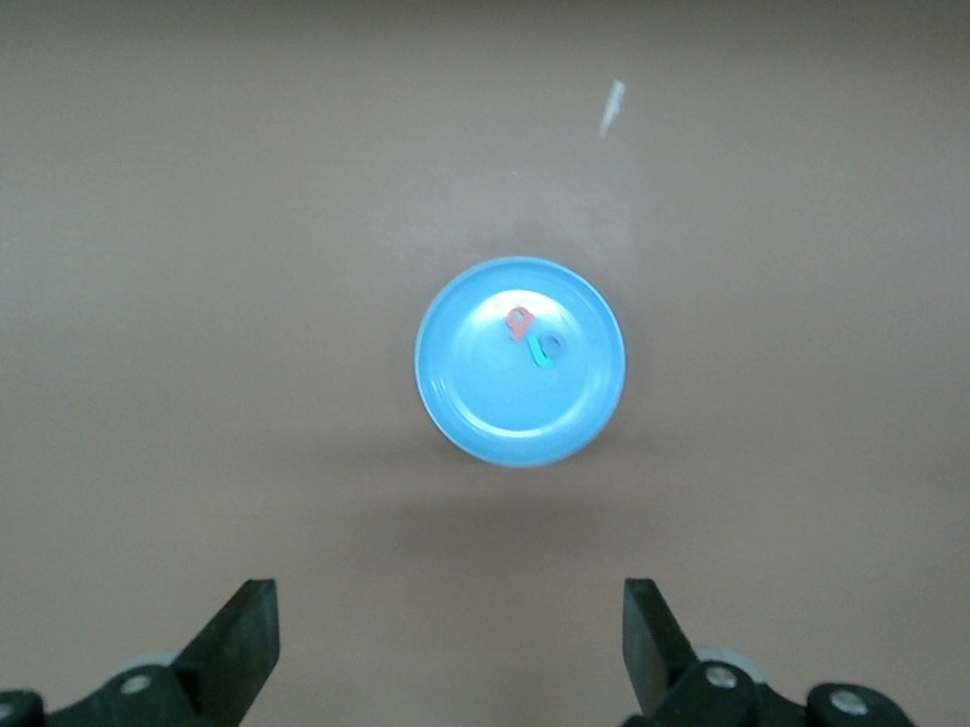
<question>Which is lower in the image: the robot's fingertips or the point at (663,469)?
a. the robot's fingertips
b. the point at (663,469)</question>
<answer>a</answer>
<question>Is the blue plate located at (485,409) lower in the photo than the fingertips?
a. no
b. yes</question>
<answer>a</answer>
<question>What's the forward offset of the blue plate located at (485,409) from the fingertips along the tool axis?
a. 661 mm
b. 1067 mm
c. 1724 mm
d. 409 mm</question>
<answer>d</answer>
